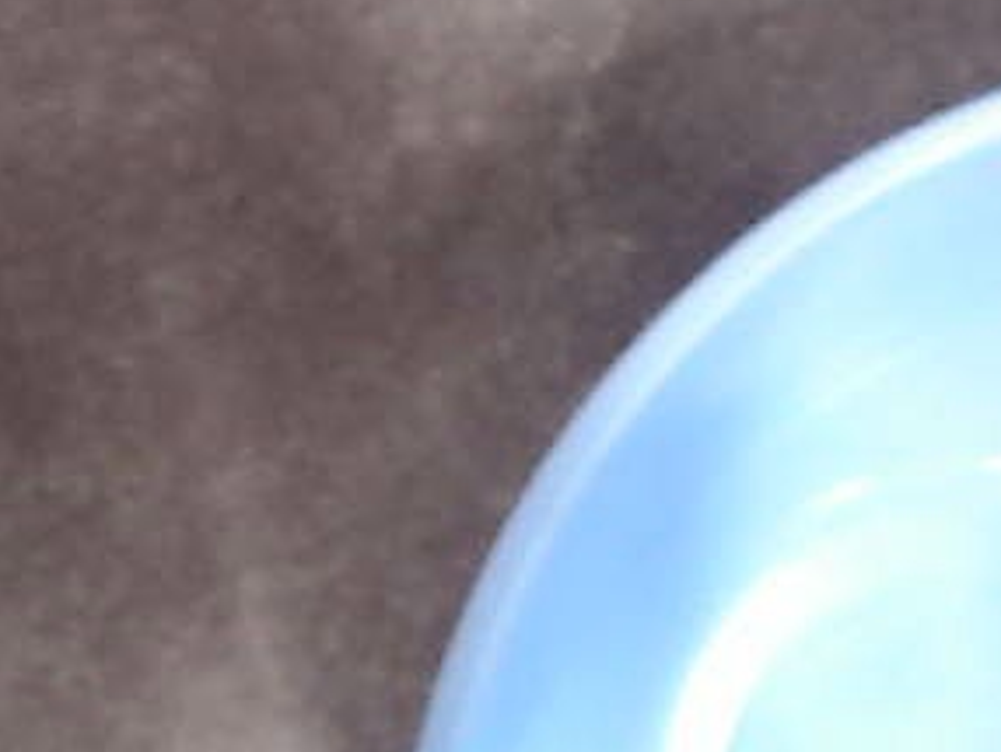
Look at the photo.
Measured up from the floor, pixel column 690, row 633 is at 22 mm.
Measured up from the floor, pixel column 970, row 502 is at 20 mm.
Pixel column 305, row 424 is 0 mm above the floor.
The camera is 163 mm above the floor.
